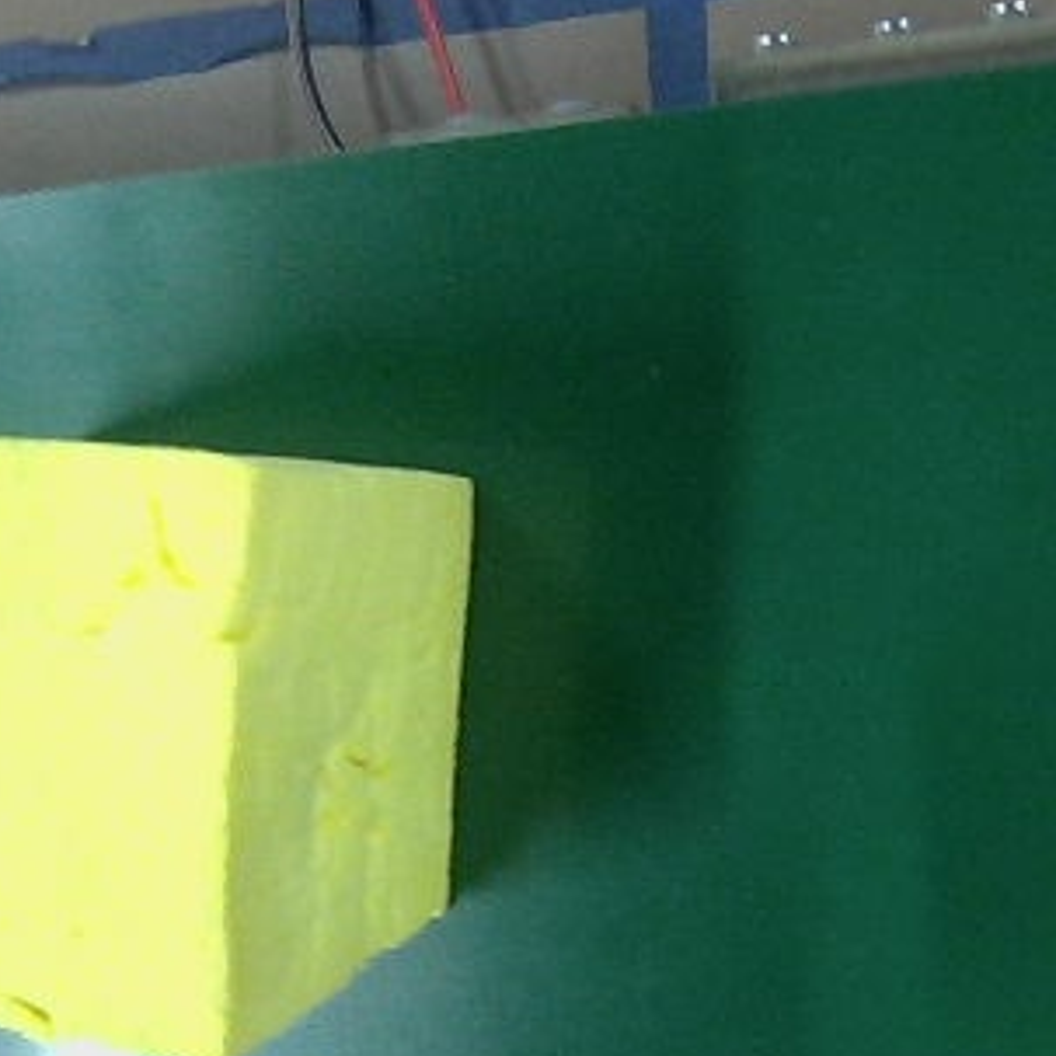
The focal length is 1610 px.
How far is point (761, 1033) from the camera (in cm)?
20.9
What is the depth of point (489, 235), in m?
0.201
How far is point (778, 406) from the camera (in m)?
0.196
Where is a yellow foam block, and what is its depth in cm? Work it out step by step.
Location: (106, 709)
Edge pixels: (65, 1035), (101, 447)
Span in the image = √((101 − 65)² + (1035 − 447)²) = 589 px
Actual span ≈ 5.9 cm
Depth = focal length × actual span / span in the image = 1610 × 5.9 / 589 = 16.1 cm
